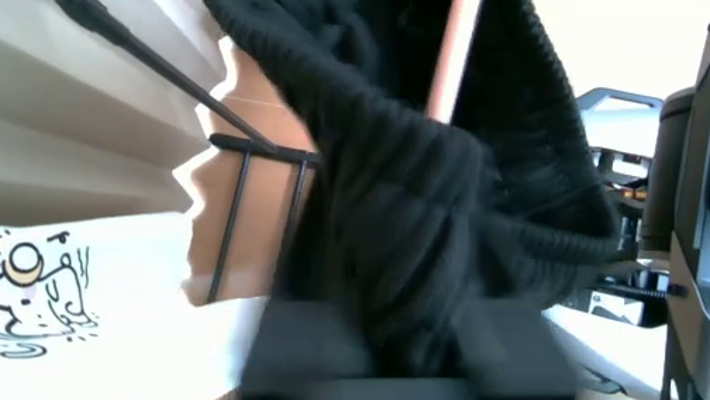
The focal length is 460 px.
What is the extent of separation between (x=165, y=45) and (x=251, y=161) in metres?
0.420

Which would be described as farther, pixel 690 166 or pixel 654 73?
pixel 654 73

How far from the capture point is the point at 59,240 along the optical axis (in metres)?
0.591

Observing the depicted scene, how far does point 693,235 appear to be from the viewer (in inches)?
14.56

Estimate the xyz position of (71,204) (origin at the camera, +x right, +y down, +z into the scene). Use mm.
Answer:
(-493, 8, 782)

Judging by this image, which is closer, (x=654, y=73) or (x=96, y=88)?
(x=96, y=88)

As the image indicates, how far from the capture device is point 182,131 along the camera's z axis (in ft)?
3.767

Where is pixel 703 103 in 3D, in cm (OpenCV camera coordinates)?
(30.6, -8.5, 40.1)

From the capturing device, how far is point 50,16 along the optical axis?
69.0cm

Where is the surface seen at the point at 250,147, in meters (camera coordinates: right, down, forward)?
(-0.298, -0.152, 1.291)

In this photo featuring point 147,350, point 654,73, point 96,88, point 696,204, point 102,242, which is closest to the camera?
point 696,204

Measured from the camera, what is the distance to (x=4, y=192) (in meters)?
0.648

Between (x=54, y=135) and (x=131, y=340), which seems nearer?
(x=131, y=340)

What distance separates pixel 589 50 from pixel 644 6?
0.181 m

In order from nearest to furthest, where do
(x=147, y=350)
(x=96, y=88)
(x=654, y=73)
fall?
(x=147, y=350), (x=96, y=88), (x=654, y=73)

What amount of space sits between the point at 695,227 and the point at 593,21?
1.031 metres

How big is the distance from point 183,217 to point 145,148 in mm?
236

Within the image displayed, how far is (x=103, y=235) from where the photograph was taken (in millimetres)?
679

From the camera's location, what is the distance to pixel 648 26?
1175 mm

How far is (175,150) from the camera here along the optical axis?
46.24 inches

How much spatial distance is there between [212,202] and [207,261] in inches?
6.53

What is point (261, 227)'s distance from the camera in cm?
126.4

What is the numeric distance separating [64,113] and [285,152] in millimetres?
584
